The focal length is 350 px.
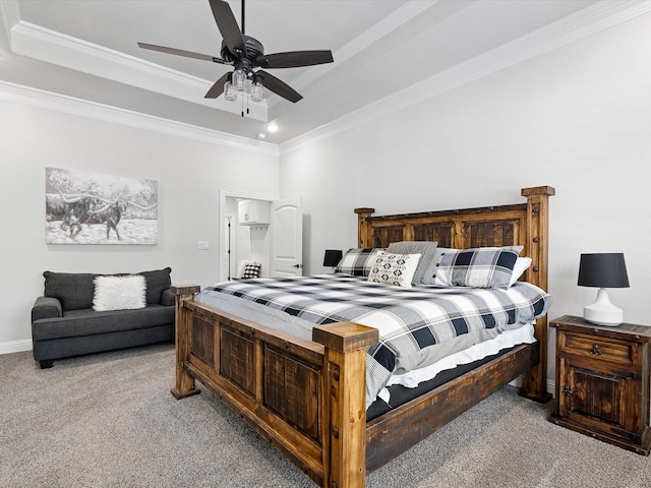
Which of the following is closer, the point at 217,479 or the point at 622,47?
the point at 217,479

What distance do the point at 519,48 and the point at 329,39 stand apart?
5.43 feet

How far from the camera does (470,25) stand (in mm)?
2709

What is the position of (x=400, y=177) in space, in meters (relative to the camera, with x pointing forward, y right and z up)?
(3.95, 0.85, 0.76)

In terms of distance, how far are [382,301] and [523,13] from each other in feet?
7.92

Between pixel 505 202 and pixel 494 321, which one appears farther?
pixel 505 202

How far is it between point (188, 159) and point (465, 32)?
3785 mm

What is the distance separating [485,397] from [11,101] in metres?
5.27

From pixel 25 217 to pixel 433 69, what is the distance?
15.0 feet

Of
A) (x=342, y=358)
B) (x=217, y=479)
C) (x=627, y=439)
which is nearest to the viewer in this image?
(x=342, y=358)

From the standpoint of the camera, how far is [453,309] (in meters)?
1.87

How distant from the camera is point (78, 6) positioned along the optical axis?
283 centimetres

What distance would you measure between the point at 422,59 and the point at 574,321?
250cm

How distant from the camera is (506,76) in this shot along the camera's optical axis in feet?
10.0

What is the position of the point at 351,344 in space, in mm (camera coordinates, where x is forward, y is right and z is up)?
(1178, 88, -339)

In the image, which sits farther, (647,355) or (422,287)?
(422,287)

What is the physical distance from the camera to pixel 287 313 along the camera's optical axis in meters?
1.84

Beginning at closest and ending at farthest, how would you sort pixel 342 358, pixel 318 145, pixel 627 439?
pixel 342 358
pixel 627 439
pixel 318 145

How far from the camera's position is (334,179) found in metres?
4.85

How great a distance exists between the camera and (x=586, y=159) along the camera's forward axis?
2.59 metres

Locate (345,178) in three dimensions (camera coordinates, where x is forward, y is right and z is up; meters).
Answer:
(4.68, 0.27, 0.88)

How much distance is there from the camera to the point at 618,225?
242 cm

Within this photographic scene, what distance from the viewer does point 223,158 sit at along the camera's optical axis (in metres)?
5.29
